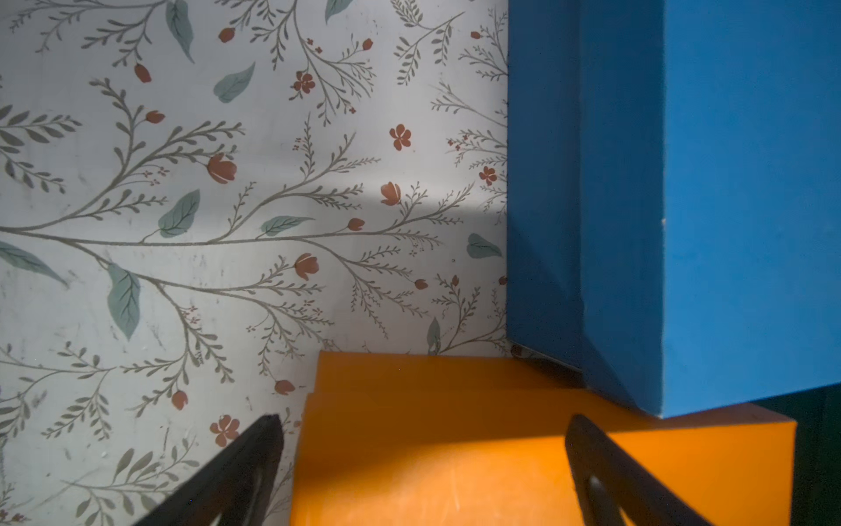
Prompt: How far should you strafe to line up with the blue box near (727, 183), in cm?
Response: right: 14.4 centimetres

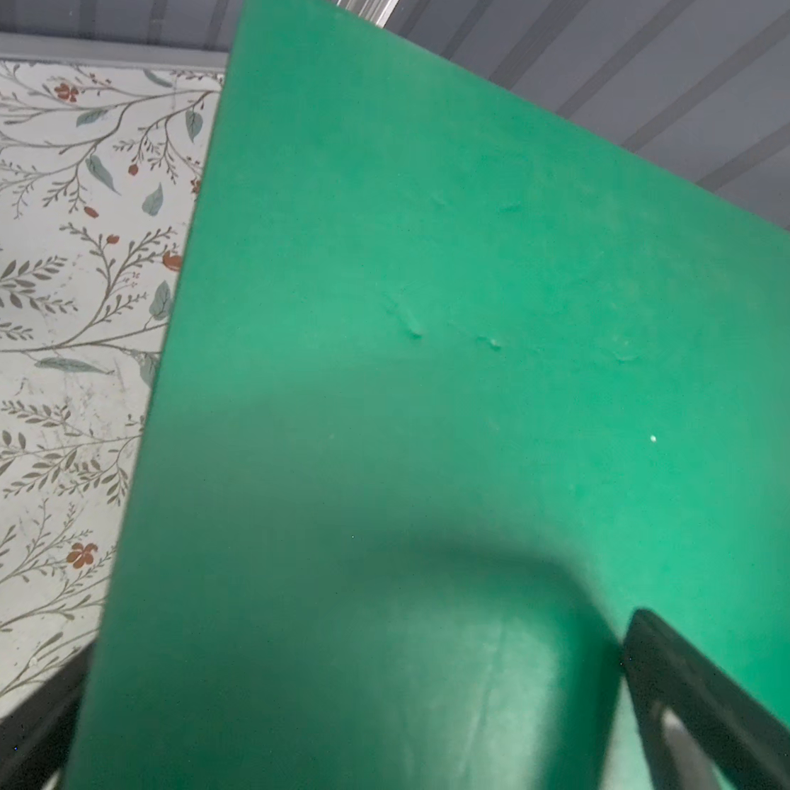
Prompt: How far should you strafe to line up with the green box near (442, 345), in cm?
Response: right: 1.3 centimetres

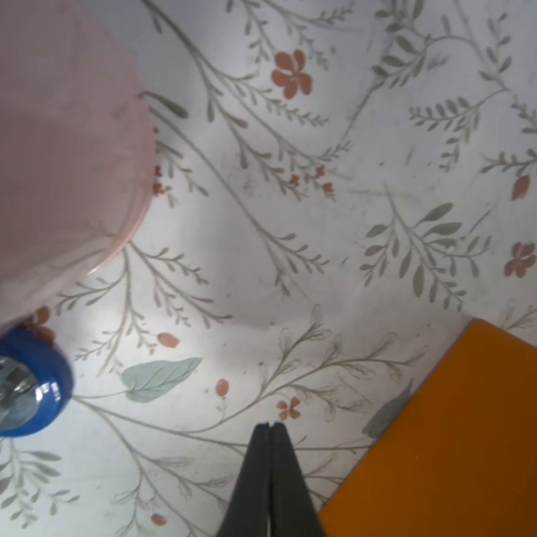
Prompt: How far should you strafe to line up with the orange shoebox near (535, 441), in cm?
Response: right: 9.1 centimetres

